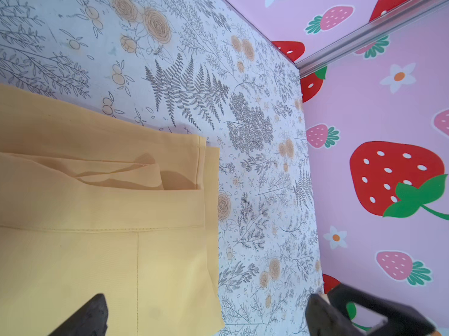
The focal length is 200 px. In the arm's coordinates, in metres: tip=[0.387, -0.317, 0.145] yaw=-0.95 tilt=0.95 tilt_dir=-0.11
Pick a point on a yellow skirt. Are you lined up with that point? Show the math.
Yellow skirt: at (67, 250)
Spot straight below the gripper: (116, 269)
Error right in the picture: about -0.037 m
Error up in the picture: about 0.018 m
Picture right, in the arm's axes = (cos(yaw), sin(yaw)) = (cos(-0.95), sin(-0.95)) = (0.582, -0.813)
Picture up, in the arm's axes = (-sin(yaw), cos(yaw)) = (0.813, 0.582)
Move = error right * picture right + error up * picture up = -0.037 * (0.582, -0.813) + 0.018 * (0.813, 0.582) = (-0.007, 0.041) m
Goal = tip + move = (0.387, -0.317) + (-0.007, 0.041) = (0.380, -0.276) m
Length of the move = sqrt((-0.007)^2 + 0.041^2) = 0.042 m
Lined up (within 0.02 m)? 0.042 >= 0.02, so no
